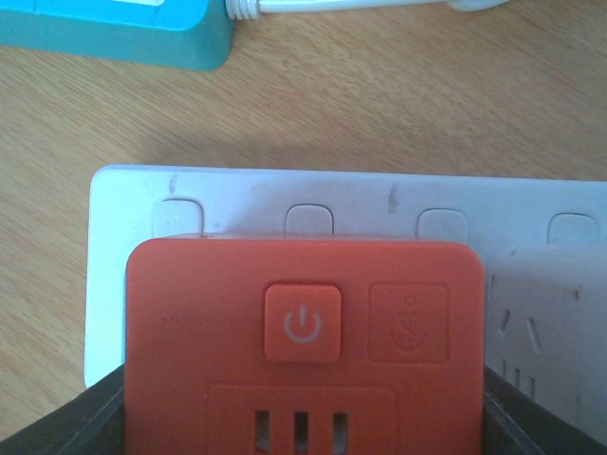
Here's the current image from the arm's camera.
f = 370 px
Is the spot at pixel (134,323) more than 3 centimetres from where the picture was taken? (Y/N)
Y.
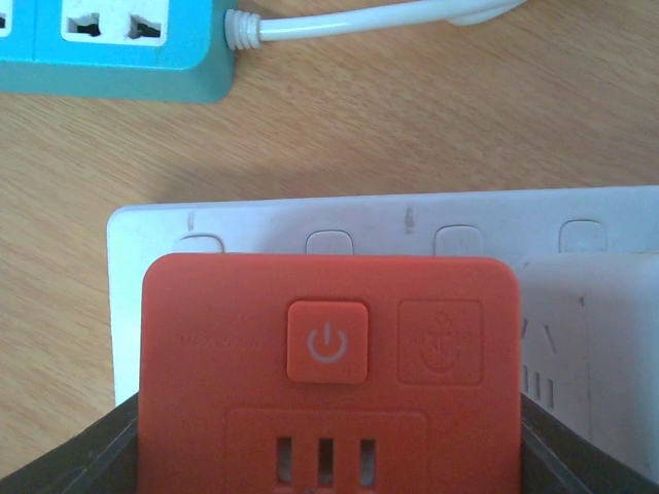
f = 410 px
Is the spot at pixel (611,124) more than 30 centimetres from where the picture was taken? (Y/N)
N.
